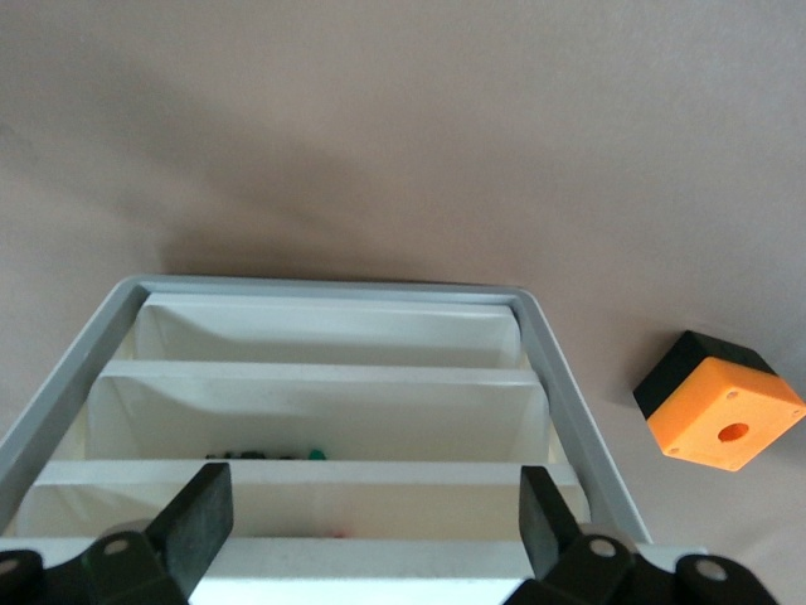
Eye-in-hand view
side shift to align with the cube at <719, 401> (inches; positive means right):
+9.1
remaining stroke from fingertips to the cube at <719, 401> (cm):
17.6
